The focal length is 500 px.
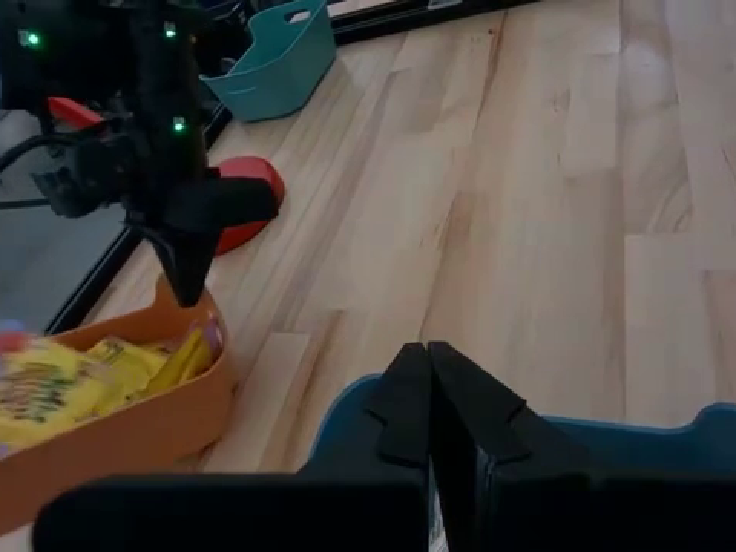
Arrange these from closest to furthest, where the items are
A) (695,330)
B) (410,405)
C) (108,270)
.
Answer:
1. (410,405)
2. (695,330)
3. (108,270)

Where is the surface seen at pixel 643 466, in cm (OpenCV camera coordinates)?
(13.6, 9.5, 24.2)

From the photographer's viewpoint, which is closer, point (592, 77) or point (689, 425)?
point (689, 425)

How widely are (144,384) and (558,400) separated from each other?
11.73 inches

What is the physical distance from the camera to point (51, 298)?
2.232 meters

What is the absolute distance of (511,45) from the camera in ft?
1.987

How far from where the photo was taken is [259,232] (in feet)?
1.754

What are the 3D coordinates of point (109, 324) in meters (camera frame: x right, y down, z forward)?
(-0.216, 0.040, 0.416)

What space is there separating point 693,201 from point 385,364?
261mm

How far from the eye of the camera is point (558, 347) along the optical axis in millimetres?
329

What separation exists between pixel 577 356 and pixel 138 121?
0.324m

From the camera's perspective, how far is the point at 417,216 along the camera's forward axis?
18.17 inches

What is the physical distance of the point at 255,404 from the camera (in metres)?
0.386

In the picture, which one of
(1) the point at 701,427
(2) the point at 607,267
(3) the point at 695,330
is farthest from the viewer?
(2) the point at 607,267

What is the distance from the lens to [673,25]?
1.702ft

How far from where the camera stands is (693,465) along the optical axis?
226 millimetres

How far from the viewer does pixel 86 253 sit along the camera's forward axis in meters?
2.396

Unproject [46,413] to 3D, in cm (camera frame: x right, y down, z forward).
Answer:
(-22.6, 9.6, 34.7)

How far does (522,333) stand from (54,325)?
0.475 meters

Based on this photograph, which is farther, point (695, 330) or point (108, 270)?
point (108, 270)

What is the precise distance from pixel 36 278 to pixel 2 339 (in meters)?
2.435

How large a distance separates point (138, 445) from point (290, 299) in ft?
0.560
